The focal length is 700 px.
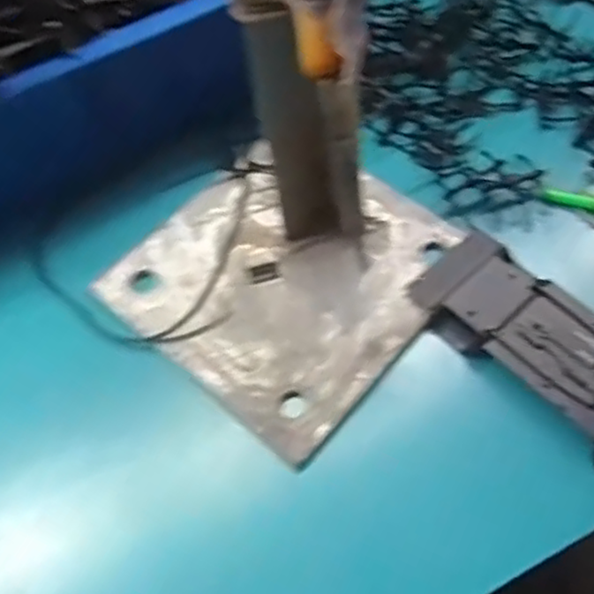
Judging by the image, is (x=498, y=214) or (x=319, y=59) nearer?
(x=319, y=59)

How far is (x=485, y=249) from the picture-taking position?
0.469 metres

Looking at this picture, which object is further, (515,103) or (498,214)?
(515,103)

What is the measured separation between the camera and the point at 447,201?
501mm

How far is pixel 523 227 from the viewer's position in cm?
49.6

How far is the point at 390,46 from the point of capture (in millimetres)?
578

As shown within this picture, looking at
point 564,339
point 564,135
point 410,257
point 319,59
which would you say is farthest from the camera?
point 564,135

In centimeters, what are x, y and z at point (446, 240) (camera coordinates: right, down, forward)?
(10.6, -4.0, 48.6)

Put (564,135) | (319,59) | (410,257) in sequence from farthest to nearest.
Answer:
(564,135) → (410,257) → (319,59)

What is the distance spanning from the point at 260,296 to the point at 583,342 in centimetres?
21.1

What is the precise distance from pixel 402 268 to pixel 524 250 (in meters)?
0.092

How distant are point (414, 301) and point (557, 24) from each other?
0.317 meters

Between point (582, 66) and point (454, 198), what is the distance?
183 mm

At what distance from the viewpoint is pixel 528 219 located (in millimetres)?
498

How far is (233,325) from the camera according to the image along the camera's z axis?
47.2 centimetres

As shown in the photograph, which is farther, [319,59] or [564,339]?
[564,339]

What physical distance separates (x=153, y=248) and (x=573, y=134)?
332 millimetres

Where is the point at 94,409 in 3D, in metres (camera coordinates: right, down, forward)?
(-0.145, 0.082, 0.539)

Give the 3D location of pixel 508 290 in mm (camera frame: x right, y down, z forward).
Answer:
(139, -4, 450)

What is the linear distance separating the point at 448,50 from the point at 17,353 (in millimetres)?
412

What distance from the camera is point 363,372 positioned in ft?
1.438

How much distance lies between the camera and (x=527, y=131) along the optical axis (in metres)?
0.533

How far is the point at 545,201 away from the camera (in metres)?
0.499
